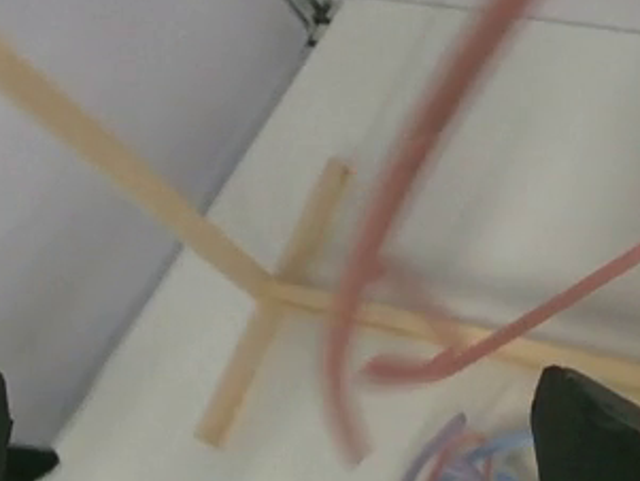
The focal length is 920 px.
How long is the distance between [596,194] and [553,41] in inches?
6.34

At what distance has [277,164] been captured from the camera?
0.895 meters

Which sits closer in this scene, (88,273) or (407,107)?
(407,107)

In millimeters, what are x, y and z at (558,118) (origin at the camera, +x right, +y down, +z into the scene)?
(188, -96, 741)

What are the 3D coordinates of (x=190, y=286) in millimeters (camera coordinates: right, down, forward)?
(-126, 45, 880)

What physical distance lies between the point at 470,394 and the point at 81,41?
0.483m

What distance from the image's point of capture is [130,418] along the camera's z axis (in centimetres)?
83.5

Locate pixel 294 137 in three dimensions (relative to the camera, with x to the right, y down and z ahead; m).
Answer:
(-0.026, -0.100, 0.901)

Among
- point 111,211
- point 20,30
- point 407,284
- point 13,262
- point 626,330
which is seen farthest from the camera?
point 111,211

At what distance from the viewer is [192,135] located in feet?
3.179

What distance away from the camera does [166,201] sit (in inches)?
26.79

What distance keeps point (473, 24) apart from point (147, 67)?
316 mm

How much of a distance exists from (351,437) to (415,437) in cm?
5.5

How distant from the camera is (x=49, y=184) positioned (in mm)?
870

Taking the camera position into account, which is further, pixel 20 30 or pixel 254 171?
pixel 254 171

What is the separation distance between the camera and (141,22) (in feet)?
2.918

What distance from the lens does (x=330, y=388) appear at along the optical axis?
72.0 centimetres

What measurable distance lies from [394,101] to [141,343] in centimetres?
33.1

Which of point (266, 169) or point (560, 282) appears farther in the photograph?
point (266, 169)

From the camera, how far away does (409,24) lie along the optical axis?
88.9 cm

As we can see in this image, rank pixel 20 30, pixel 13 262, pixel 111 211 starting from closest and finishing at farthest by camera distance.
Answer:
pixel 20 30 < pixel 13 262 < pixel 111 211

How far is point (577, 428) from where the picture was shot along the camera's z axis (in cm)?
12.9

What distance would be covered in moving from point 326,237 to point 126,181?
8.67 inches
